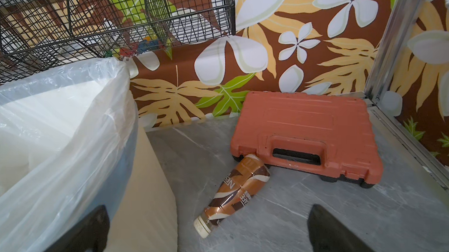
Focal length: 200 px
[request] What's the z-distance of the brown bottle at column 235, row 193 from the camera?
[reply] It's about 35.2 cm away.
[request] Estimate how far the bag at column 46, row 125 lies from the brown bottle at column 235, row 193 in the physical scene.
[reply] About 32.3 cm apart.
